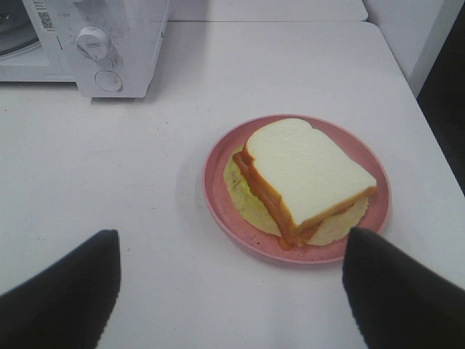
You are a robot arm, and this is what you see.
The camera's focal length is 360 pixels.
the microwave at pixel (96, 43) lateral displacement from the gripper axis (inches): left: 6
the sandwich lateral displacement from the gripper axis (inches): right: 3
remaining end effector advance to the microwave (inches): 14
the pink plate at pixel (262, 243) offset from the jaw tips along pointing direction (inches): 9
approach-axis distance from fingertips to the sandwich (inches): 9
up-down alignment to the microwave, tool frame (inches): up: 2
